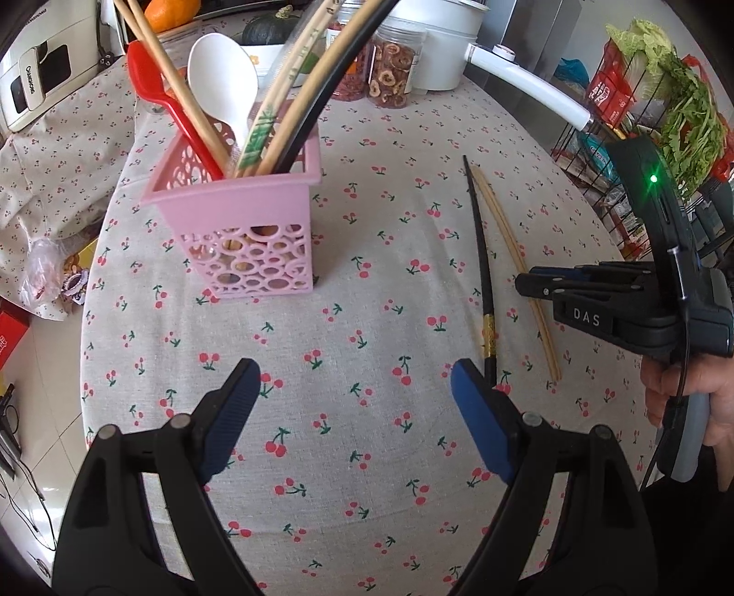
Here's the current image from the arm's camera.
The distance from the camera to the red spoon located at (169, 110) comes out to 10.0 cm.
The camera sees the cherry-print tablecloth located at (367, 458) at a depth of 14.0 cm.
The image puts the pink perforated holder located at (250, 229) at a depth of 12.1 cm.
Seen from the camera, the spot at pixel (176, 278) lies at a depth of 17.7 cm.
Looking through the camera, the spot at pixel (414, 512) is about 12.4 cm away.
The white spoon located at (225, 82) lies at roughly 10.6 cm from the camera.
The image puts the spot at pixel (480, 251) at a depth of 21.6 cm.
